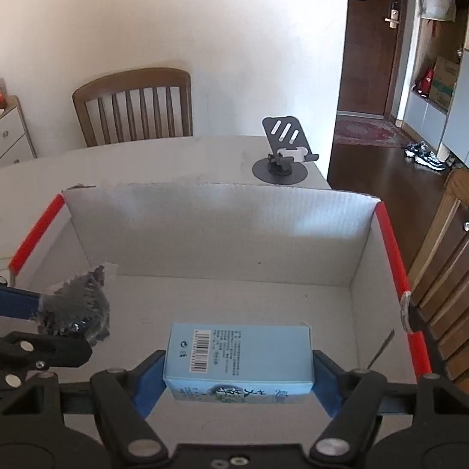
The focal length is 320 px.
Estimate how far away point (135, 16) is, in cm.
78.0
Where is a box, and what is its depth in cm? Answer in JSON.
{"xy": [212, 362], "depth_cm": 13.2}
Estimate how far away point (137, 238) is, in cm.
29.0
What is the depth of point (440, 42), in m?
1.650
